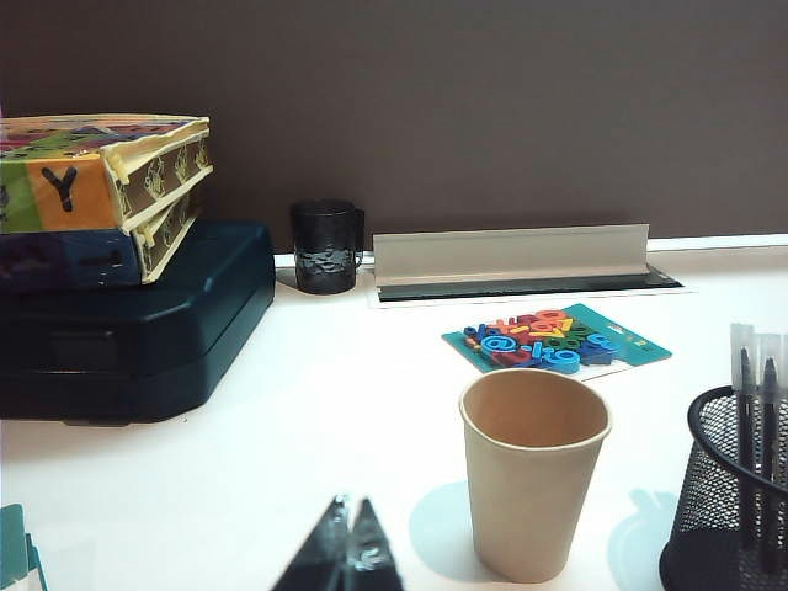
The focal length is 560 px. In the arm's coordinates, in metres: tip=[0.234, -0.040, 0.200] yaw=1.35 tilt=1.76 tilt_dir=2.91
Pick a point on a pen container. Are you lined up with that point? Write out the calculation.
Pen container: at (727, 544)
Spot straight below the gripper: below the image
Offset right in the image ≈ 0.148 m
Offset up in the image ≈ 0.125 m
Image right, in the arm's axes = (cos(yaw), sin(yaw)) = (cos(1.35), sin(1.35)) = (0.219, 0.976)
Image up, in the arm's axes = (-sin(yaw), cos(yaw)) = (-0.976, 0.219)
Move = offset right · image right + offset up · image up = 0.148 · (0.219, 0.976) + 0.125 · (-0.976, 0.219) = (-0.090, 0.172) m
Goal = tip + move = (0.234, -0.040) + (-0.090, 0.172) = (0.144, 0.132) m
Length of the move = √((-0.090)² + 0.172²) = 0.194 m
Lined up (within 0.02 m)? 0.194 ≥ 0.02, so no
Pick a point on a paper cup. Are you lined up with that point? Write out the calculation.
Paper cup: at (537, 425)
Spot straight below the gripper: below the image
Offset right in the image ≈ 0.080 m
Offset up in the image ≈ 0.205 m
Image right, in the arm's axes = (cos(yaw), sin(yaw)) = (cos(1.35), sin(1.35)) = (0.219, 0.976)
Image up, in the arm's axes = (-sin(yaw), cos(yaw)) = (-0.976, 0.219)
Move = offset right · image right + offset up · image up = 0.080 · (0.219, 0.976) + 0.205 · (-0.976, 0.219) = (-0.183, 0.123) m
Goal = tip + move = (0.234, -0.040) + (-0.183, 0.123) = (0.051, 0.083) m
Length of the move = √((-0.183)² + 0.123²) = 0.220 m
Lined up (within 0.02 m)? 0.220 ≥ 0.02, so no
